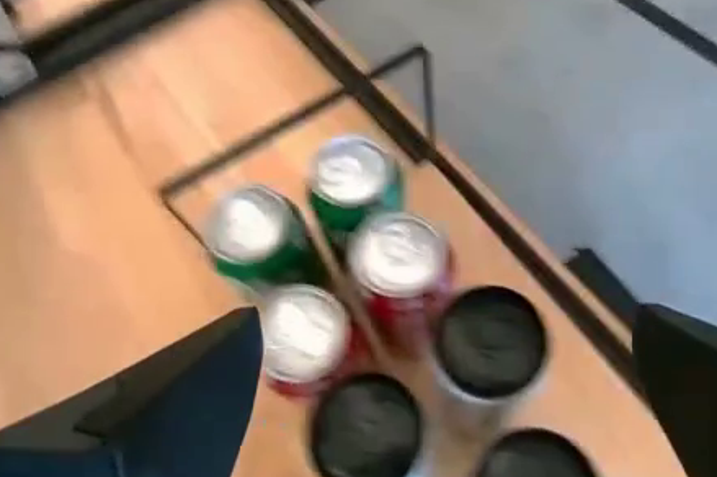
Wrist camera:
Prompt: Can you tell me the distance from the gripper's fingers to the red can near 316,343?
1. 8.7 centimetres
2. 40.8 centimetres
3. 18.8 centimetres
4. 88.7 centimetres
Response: 3

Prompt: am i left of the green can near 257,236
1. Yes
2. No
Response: 2

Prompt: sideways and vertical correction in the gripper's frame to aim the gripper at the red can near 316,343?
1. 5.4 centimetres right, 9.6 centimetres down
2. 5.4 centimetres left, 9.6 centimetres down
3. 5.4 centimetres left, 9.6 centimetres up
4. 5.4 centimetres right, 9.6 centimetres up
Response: 2

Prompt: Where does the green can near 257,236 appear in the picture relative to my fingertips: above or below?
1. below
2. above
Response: 2

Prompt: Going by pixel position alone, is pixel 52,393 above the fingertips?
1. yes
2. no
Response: 2

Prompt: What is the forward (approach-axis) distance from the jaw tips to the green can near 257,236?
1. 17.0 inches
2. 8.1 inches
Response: 2

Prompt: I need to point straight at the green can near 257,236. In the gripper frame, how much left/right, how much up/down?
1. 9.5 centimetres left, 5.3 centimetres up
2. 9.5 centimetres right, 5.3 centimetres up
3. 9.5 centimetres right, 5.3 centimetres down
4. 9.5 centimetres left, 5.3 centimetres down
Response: 4

